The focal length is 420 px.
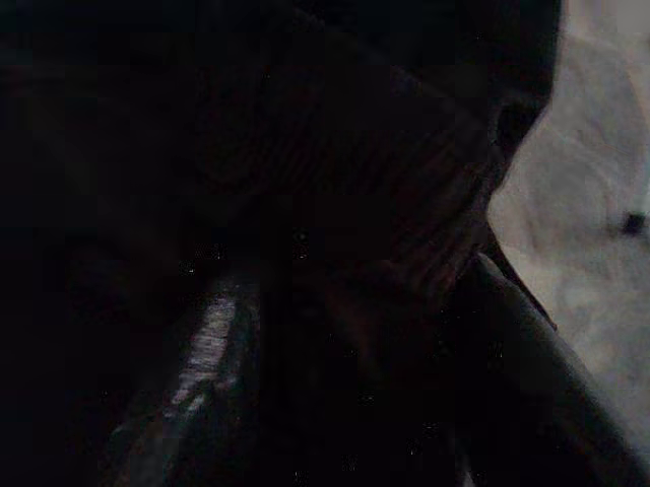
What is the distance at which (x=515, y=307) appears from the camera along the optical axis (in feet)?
0.235

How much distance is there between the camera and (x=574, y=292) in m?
0.603

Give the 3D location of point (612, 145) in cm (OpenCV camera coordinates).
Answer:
(44.5, -15.6, 64.8)

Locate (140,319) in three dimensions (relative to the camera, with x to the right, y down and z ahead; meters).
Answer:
(-0.039, 0.015, 0.085)

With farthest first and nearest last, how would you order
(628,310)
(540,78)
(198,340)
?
(628,310) > (540,78) > (198,340)

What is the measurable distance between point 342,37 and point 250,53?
0.018 m

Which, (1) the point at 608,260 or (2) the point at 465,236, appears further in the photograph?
(1) the point at 608,260

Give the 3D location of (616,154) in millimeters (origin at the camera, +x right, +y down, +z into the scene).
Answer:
(447, -141, 642)

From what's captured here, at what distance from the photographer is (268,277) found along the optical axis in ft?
0.256

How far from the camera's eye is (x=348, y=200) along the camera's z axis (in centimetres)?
7.3

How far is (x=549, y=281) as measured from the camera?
61.6cm

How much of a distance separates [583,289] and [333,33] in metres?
0.653

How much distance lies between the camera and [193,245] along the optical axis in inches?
3.54

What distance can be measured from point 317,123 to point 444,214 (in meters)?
0.027

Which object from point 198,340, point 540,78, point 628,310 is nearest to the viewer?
point 198,340

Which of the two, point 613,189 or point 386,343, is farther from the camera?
point 613,189

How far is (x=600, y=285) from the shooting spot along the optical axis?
596 mm

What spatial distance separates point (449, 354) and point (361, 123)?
1.75 inches

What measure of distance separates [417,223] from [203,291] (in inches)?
1.71

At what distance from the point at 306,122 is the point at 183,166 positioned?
0.105 ft

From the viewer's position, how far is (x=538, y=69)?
87 mm

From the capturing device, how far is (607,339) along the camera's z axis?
57.7 centimetres

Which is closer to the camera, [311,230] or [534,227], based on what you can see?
[311,230]
